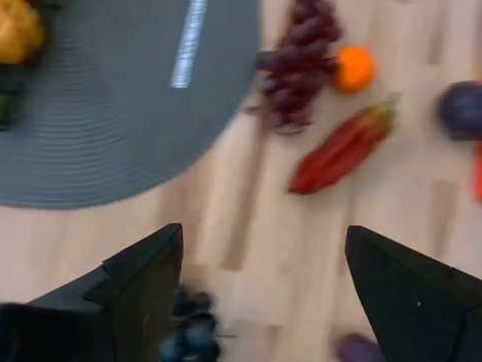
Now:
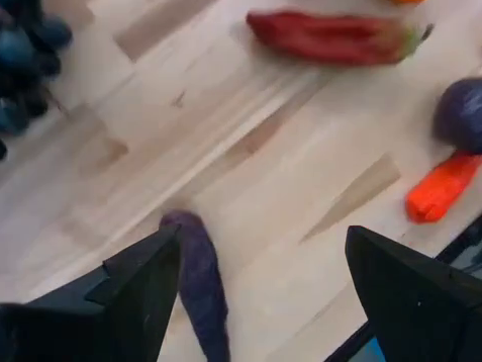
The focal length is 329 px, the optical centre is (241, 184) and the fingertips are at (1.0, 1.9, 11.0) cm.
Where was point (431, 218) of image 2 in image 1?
out of view
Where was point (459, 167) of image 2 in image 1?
out of view
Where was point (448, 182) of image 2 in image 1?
out of view
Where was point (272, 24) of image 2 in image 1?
[305, 182]
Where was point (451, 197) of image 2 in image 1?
out of view
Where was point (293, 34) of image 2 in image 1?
[320, 176]
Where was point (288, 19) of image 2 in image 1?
[309, 170]
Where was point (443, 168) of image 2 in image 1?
out of view
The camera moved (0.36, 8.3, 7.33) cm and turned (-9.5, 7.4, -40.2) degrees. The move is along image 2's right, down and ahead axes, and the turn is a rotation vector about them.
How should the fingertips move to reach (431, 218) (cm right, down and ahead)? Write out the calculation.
In image 1: out of view, so can't triangulate
Depth ≈ 28.9 cm
Right of the camera ≈ 16.9 cm
Down from the camera ≈ 3.1 cm
Offset = (right, down, depth) - fingertips = (16.9, 3.1, 28.9) - (1.0, 1.9, 11.0) = (15.9, 1.2, 17.9) cm
Would the fingertips close on that exact spot? no
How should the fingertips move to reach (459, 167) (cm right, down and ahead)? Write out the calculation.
In image 1: out of view, so can't triangulate
Depth ≈ 29.1 cm
Right of the camera ≈ 19.5 cm
Down from the camera ≈ -1.5 cm
Offset = (right, down, depth) - fingertips = (19.5, -1.5, 29.1) - (1.0, 1.9, 11.0) = (18.5, -3.4, 18.1) cm
Would the fingertips close on that exact spot? no
